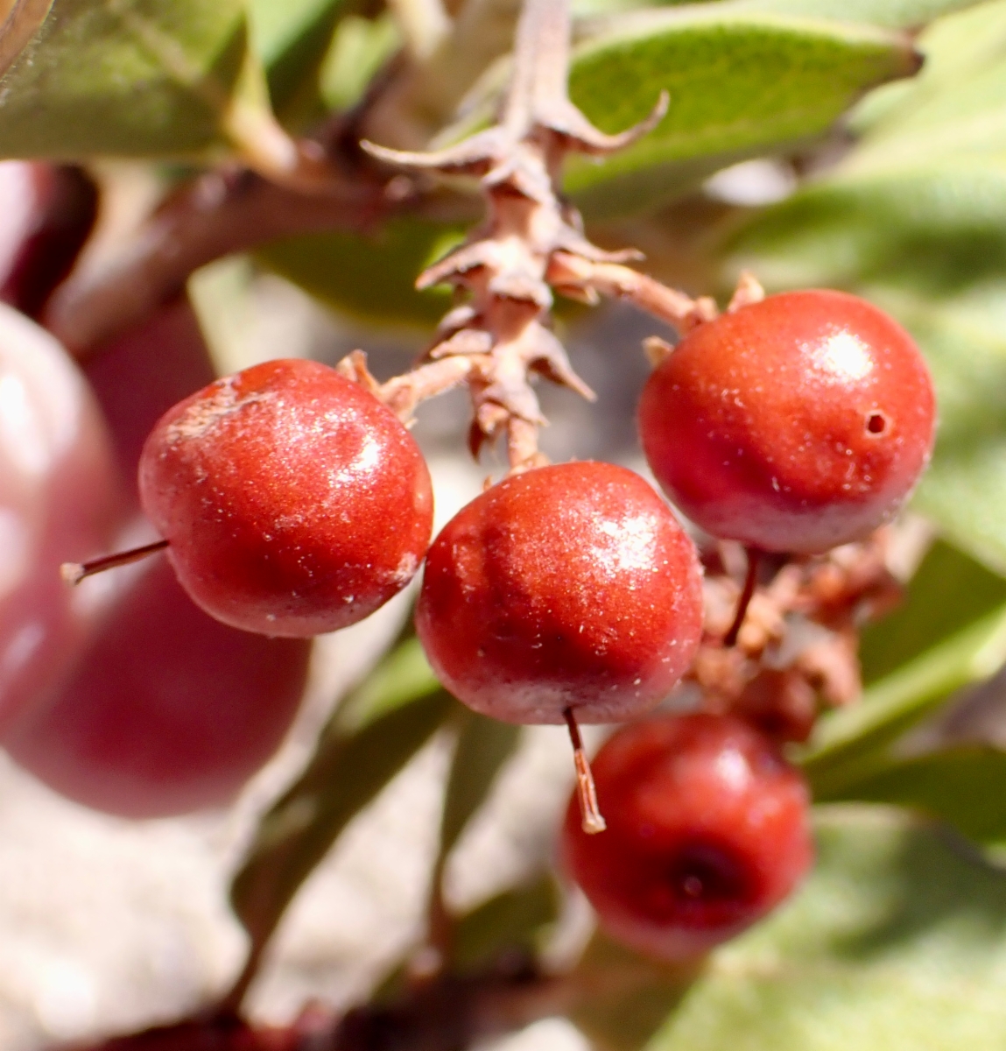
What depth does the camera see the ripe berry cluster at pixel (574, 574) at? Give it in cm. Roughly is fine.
Approximately 4cm.
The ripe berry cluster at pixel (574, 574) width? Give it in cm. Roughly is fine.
Approximately 2cm.
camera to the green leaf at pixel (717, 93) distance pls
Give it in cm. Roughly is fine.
Approximately 6cm.
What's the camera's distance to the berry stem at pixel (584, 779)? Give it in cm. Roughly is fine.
Approximately 5cm.
